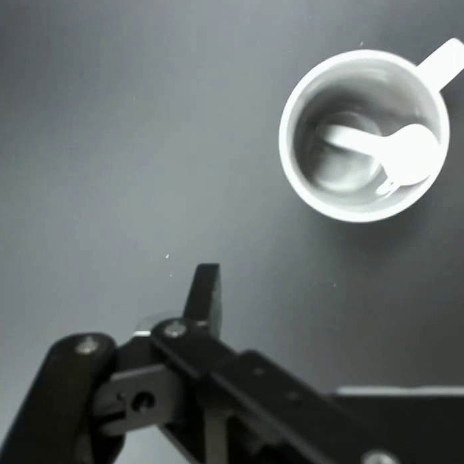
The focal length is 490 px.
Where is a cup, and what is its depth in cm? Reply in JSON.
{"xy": [357, 214], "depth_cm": 25.4}
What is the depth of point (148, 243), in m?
0.40
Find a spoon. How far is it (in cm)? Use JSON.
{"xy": [410, 156], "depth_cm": 25.7}
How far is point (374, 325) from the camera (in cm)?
38.8
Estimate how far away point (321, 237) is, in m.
0.38
